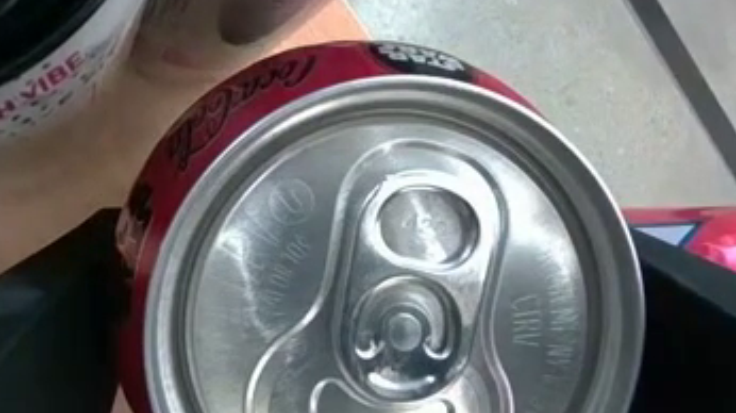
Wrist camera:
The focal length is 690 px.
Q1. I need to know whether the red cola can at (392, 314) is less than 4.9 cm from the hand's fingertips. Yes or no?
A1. yes

